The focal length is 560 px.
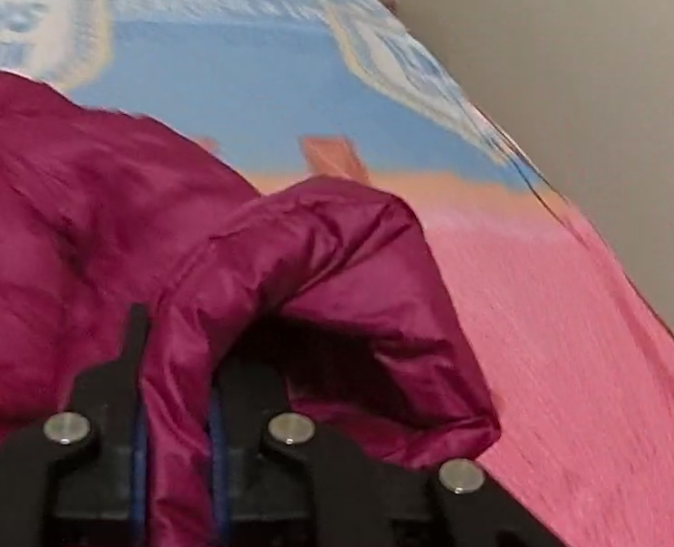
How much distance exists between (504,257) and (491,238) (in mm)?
21

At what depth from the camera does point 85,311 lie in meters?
0.246

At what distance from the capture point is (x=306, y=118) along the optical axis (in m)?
0.476

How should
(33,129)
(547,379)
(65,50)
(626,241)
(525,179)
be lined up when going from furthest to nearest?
(626,241) → (525,179) → (65,50) → (547,379) → (33,129)

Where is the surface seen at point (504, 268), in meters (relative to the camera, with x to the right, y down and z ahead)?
(0.129, 0.000, 0.414)

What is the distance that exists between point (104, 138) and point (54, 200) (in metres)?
0.063

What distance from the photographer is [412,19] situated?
195.2 centimetres

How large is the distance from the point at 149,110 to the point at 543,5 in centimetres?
128.2

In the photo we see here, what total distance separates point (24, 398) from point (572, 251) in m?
0.439

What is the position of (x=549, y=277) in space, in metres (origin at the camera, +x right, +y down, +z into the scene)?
(0.174, 0.009, 0.429)

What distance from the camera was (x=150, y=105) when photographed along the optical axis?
426mm

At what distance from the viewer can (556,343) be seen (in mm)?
375

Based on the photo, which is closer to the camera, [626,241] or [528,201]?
[528,201]

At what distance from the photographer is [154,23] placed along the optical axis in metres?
0.530

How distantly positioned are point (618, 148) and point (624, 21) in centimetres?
28.2

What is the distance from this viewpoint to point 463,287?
1.253 feet

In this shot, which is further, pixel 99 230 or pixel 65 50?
pixel 65 50

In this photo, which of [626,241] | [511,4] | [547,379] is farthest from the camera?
[511,4]

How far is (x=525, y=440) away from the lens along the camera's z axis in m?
0.307

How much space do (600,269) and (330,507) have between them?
0.464 metres

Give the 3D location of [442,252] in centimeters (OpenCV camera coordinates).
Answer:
(7.7, -1.3, 40.1)

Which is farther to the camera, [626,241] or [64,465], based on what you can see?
[626,241]

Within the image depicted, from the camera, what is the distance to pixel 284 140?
442 millimetres
